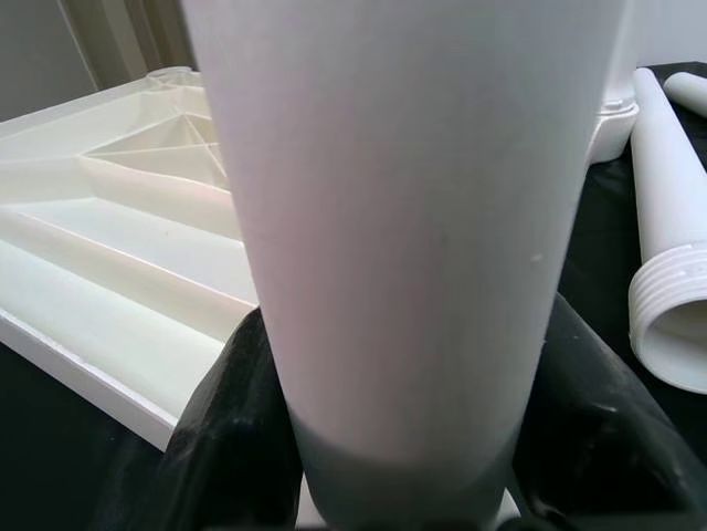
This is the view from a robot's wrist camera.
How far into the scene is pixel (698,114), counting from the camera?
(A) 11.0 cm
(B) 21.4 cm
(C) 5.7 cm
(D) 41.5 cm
(D)
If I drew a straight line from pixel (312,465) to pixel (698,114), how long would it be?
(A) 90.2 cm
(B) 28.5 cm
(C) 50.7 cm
(C)
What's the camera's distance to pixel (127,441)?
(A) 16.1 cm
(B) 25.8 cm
(A)
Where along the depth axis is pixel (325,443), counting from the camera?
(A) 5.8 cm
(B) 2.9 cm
(A)
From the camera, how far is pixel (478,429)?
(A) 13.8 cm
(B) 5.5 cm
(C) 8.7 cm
(B)
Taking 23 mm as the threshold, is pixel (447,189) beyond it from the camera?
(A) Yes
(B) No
(A)
